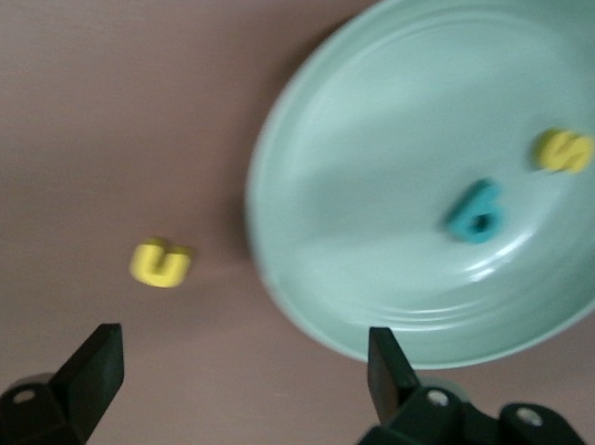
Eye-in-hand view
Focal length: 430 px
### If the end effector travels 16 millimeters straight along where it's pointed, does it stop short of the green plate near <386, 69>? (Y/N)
Y

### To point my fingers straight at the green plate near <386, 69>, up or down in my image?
up

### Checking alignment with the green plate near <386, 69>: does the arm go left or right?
right

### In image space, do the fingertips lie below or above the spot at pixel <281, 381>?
above

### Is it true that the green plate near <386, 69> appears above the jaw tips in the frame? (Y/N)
Y

